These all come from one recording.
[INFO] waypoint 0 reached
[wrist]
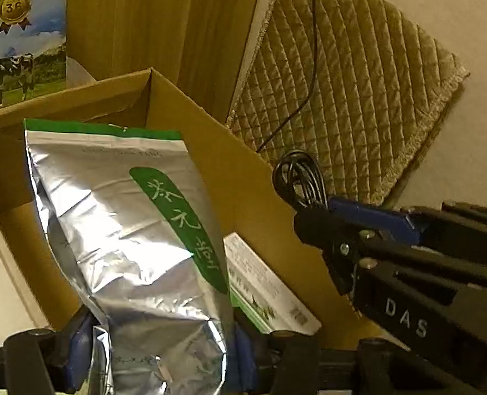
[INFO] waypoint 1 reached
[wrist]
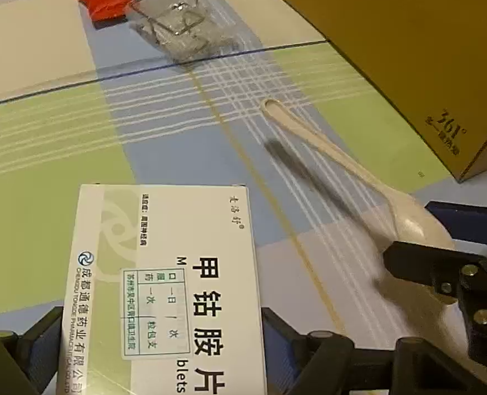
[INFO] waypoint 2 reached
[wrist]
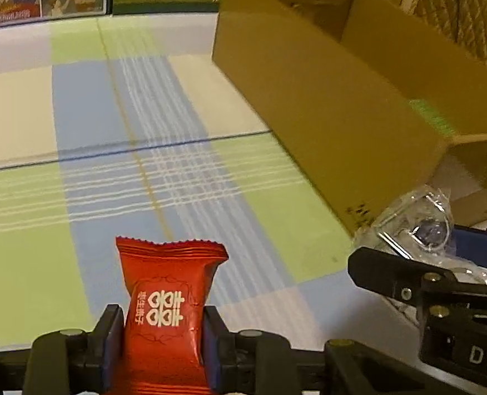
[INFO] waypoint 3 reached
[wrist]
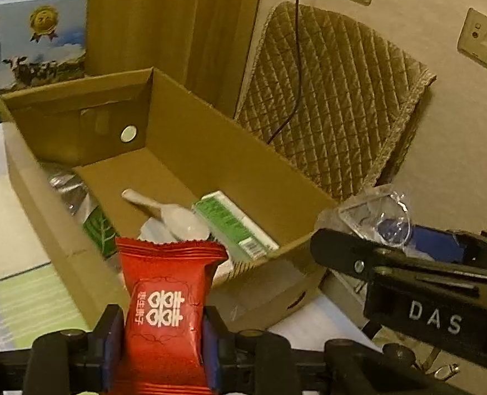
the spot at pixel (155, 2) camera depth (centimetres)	80
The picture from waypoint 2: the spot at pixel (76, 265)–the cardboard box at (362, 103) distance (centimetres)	24
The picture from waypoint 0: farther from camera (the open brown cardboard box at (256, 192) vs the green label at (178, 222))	open brown cardboard box
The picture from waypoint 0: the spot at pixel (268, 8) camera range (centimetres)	81
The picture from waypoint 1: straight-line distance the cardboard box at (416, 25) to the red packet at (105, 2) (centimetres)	26
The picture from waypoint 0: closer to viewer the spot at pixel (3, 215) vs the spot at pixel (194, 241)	spot at pixel (194, 241)
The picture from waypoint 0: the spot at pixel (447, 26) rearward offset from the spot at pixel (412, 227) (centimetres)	44
